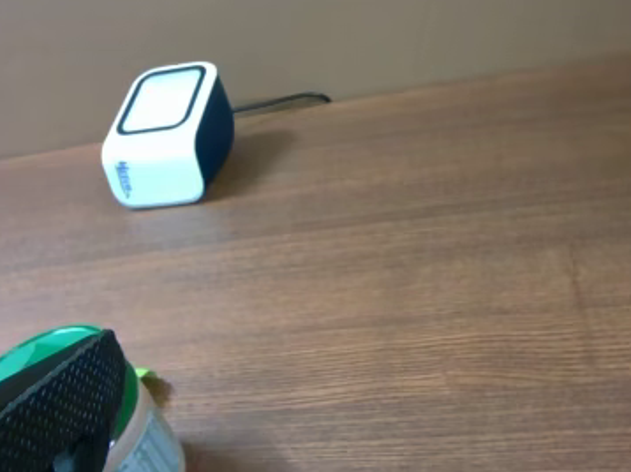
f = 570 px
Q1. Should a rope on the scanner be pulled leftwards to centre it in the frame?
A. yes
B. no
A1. B.

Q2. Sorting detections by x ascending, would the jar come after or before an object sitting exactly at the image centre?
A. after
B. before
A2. B.

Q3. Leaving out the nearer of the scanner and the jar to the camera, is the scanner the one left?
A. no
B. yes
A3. B.

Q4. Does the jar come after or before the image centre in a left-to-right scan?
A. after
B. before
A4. B.

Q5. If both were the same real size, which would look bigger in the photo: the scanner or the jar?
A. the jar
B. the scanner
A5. A.

